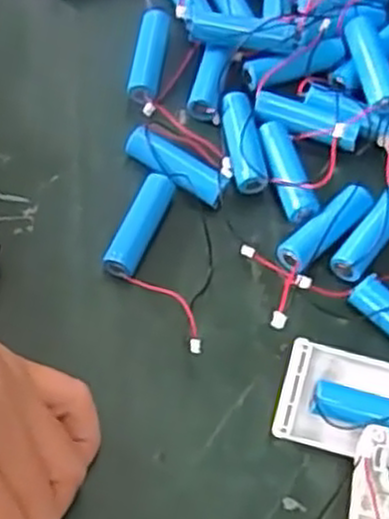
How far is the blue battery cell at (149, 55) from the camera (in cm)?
36.6
